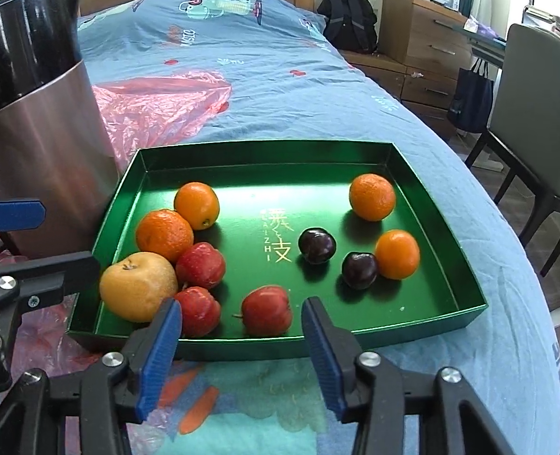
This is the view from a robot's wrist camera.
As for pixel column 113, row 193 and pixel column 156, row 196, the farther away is pixel column 156, row 196.
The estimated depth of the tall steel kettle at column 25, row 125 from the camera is 5 in.
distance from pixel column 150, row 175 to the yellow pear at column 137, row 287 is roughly 7 in
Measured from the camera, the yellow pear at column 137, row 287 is 6 in away.
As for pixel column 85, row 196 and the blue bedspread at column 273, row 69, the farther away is the blue bedspread at column 273, row 69.
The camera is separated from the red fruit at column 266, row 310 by 7 in.
